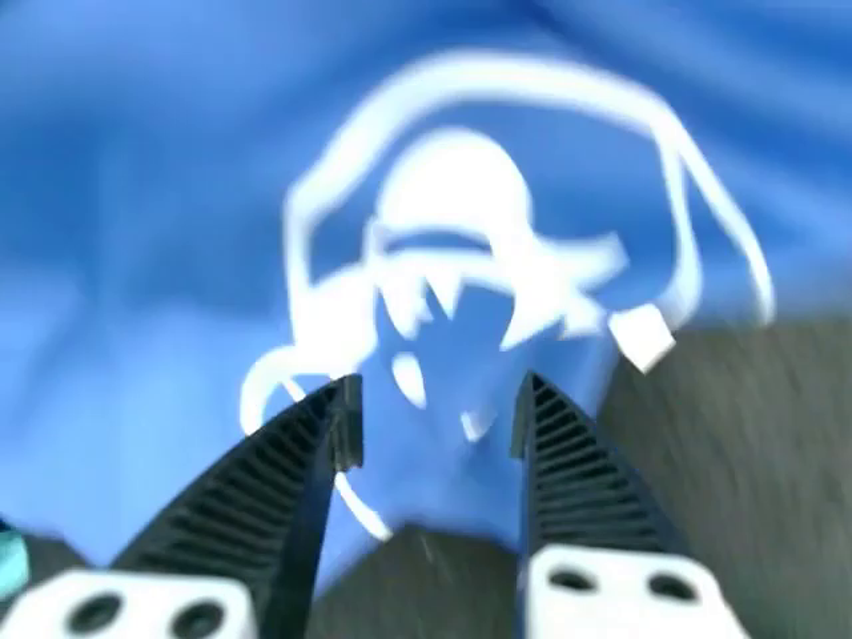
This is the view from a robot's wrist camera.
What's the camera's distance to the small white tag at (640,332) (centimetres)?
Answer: 17.2 centimetres
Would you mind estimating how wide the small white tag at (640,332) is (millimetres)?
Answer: 15 millimetres
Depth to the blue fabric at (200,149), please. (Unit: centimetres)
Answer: 16.6 centimetres
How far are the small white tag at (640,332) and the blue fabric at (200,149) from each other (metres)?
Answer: 0.133 metres
